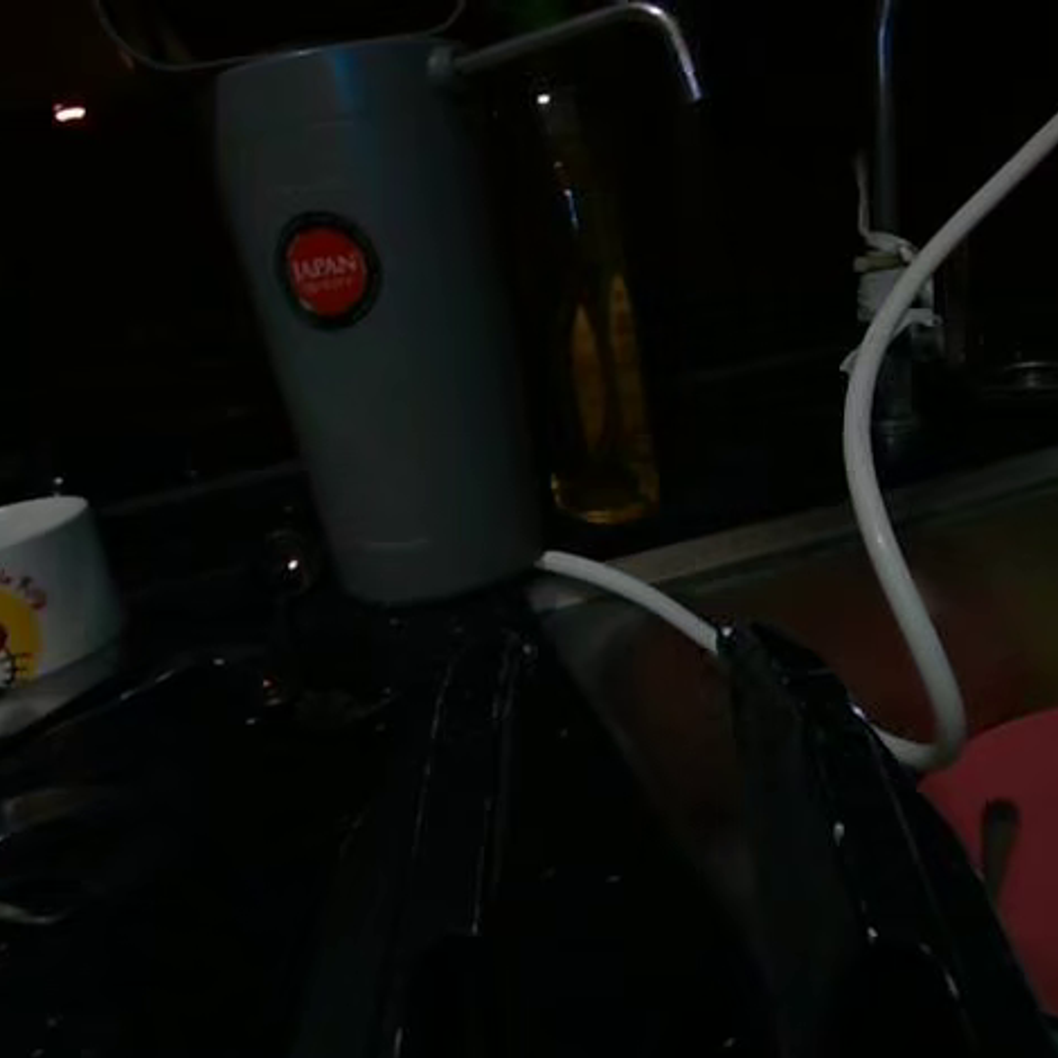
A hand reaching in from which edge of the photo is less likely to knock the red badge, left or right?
Right
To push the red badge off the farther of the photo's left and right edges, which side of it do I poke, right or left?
Left
